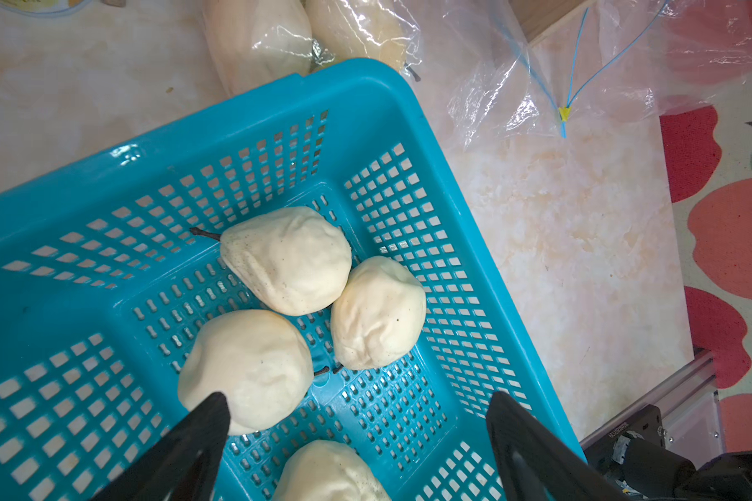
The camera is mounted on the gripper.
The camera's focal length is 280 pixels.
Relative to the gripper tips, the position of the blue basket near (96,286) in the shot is higher.
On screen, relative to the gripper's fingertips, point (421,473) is lower.
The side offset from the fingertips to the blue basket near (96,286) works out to 0.162 m left.
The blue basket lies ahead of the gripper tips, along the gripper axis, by 0.080 m.
